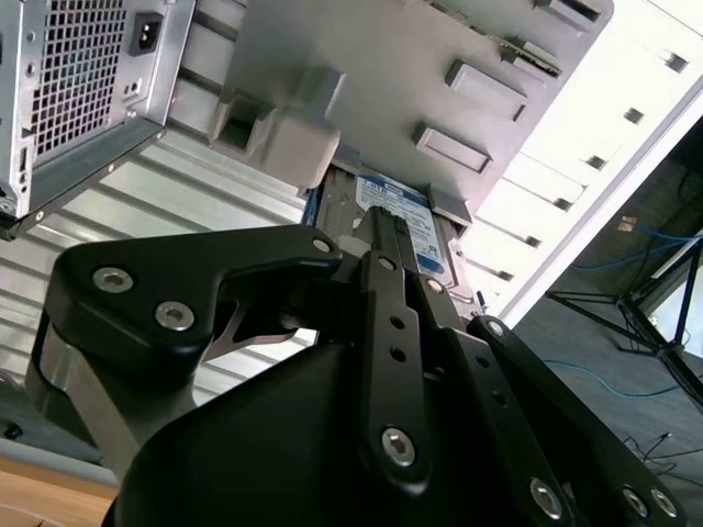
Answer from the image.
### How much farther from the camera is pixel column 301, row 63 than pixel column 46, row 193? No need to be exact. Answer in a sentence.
The depth of pixel column 301, row 63 minus the depth of pixel column 46, row 193 comes out to 9 centimeters.

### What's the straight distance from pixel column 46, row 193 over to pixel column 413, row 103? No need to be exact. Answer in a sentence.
The segment joining pixel column 46, row 193 and pixel column 413, row 103 has a length of 23 centimeters.

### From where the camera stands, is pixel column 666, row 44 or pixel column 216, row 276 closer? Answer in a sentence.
Comparing how far pixel column 666, row 44 and pixel column 216, row 276 are from the camera, the nearer is pixel column 216, row 276.

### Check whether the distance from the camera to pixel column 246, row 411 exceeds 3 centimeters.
yes

